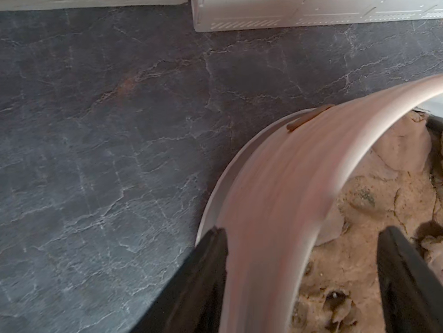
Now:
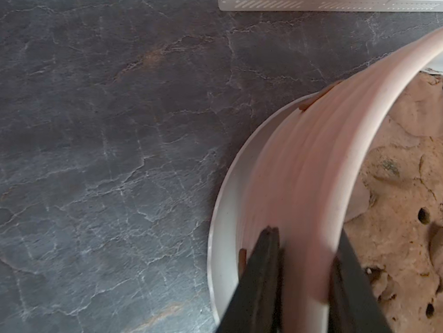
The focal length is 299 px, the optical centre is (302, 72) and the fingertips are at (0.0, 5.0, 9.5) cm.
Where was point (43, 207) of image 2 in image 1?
[20, 249]
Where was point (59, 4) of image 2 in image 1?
[24, 35]
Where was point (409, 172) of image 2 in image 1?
[384, 204]
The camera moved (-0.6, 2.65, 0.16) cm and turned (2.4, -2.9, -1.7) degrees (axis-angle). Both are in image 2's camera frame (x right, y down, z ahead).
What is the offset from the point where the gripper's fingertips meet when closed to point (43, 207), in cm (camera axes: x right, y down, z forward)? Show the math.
In image 1: (20, 249)
Lens distortion: small, but non-square pixels can throw off triangulation
Depth by eye ≈ 19.4 cm
Right of the camera ≈ -16.9 cm
Down from the camera ≈ 8.2 cm
From the fingertips = (right, down, depth) − fingertips = (-16.9, 8.2, 19.4) − (0.0, 5.0, 9.5) = (-16.9, 3.2, 9.9) cm
Between the fingers? no
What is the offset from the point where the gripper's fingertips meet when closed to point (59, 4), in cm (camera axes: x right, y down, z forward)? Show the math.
In image 1: (24, 35)
Lens distortion: small
With the camera's turn undone = (24, 35) rotated by (-2.4, 2.9, 1.7) degrees = (53, 41)
Shift in y = 41 − 4 = 37 px
Pixels from centre = 41 − 72 = -31 px
Depth = (focal length × move down − pixels from centre × move ahead) / shift = (299 × 2.65 − (-31) × 0.16) / 37 = (792.35 − (-4.96)) / 37 = 797.31 / 37 = 21.5 cm
Right of the camera ≈ -17.6 cm
Down from the camera ≈ -4.6 cm
From the fingertips = (right, down, depth) − fingertips = (-17.6, -4.6, 21.5) − (0.0, 5.0, 9.5) = (-17.6, -9.6, 12.0) cm
Between the fingers? no
